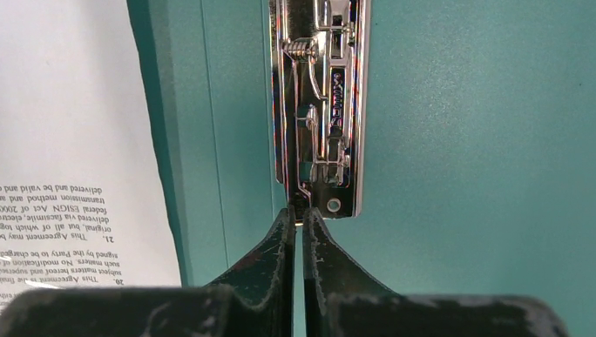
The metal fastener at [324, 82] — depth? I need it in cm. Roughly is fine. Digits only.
13
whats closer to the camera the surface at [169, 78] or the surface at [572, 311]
surface at [169, 78]
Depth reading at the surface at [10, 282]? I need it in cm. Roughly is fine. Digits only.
17
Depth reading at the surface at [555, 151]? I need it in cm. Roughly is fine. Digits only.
15
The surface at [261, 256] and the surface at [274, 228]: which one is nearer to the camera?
surface at [261, 256]
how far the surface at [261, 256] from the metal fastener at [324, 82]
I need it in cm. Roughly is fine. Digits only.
6
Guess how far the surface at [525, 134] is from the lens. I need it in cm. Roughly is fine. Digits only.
14
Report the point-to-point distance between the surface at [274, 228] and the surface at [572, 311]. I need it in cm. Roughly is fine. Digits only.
16
